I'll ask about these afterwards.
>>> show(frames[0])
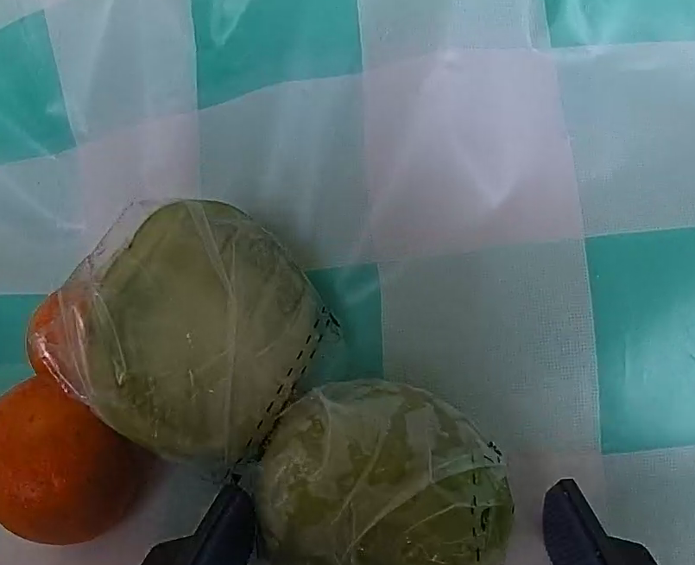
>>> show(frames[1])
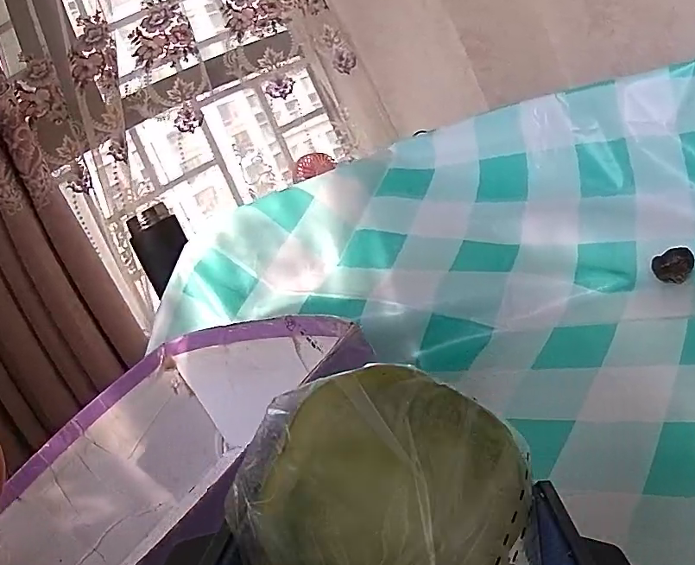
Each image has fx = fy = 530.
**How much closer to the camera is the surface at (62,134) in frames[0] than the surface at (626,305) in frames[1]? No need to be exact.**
22 cm.

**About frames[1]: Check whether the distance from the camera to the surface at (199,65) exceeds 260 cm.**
No.

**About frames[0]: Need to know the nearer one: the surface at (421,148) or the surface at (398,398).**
The surface at (398,398).

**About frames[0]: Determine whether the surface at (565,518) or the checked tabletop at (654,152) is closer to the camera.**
The surface at (565,518).

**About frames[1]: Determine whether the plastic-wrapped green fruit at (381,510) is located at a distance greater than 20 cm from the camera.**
No.

